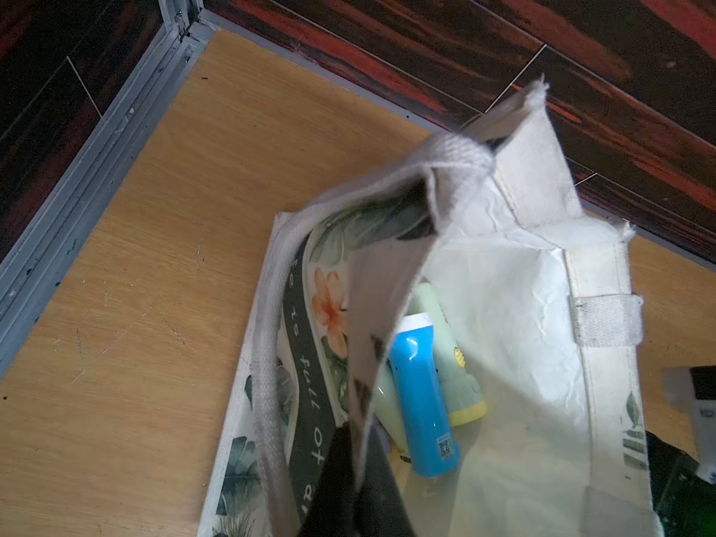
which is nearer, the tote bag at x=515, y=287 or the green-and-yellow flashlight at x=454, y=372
The tote bag.

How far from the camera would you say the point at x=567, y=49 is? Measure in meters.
0.375 m from the camera.

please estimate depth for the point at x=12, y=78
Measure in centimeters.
Estimated at 25.0 cm.

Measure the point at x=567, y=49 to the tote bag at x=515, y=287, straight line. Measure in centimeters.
I'd say 32.8 cm.

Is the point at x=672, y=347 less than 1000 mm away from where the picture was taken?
yes

